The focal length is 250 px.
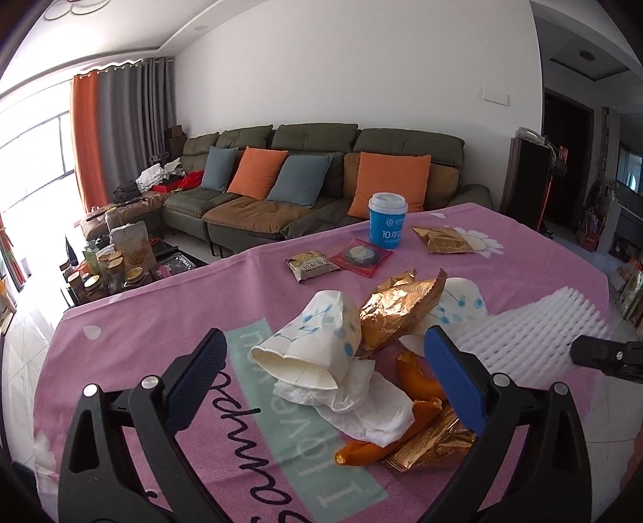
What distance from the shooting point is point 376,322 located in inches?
7.12

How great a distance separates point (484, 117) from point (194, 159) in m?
2.750

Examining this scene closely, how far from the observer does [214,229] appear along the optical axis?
1521 millimetres

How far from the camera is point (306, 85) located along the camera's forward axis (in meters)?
1.683

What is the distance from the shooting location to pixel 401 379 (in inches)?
6.59

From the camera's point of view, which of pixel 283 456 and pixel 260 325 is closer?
pixel 283 456

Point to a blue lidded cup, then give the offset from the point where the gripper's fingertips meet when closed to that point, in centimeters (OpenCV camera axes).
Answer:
(388, 219), offset (9.2, -9.3, 21.6)

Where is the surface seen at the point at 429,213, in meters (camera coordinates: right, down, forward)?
(0.226, -0.101, 0.494)

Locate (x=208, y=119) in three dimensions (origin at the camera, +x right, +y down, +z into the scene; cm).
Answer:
(-142.0, -172.2, 242.5)

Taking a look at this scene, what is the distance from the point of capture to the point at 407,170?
1210mm

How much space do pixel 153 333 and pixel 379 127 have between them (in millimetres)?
1798

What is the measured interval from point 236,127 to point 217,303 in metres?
2.600

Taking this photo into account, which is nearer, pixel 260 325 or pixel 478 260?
pixel 260 325

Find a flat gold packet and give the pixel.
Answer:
[442,239]

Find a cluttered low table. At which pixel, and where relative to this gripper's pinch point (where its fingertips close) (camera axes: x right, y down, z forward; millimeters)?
[117,266], offset (-755, -13, 533)

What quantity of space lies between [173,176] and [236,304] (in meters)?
2.760

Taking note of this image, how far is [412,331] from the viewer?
0.185 metres

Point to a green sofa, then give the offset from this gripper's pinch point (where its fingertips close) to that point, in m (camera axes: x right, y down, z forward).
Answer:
[337, 176], offset (0.084, -0.579, 1.407)

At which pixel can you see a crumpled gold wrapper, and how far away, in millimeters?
[402, 306], 175 millimeters

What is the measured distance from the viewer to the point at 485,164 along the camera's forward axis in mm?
1299

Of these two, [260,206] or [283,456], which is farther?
[260,206]

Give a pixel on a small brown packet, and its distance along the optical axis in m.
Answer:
[312,264], 0.311 m

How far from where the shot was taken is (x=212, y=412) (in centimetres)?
14.9
